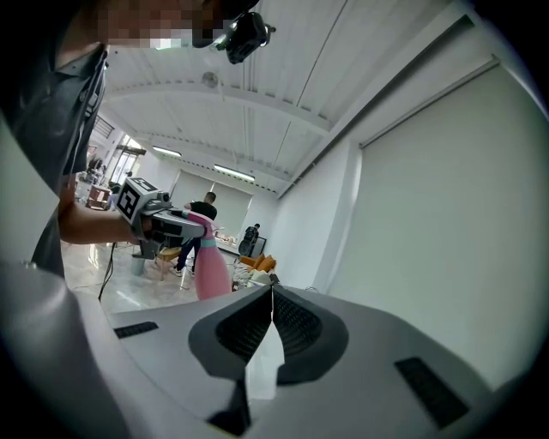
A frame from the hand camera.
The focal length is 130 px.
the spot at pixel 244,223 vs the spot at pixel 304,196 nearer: spot at pixel 304,196
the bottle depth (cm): 23
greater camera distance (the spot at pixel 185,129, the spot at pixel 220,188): spot at pixel 220,188
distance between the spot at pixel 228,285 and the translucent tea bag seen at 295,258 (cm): no translucent tea bag in view
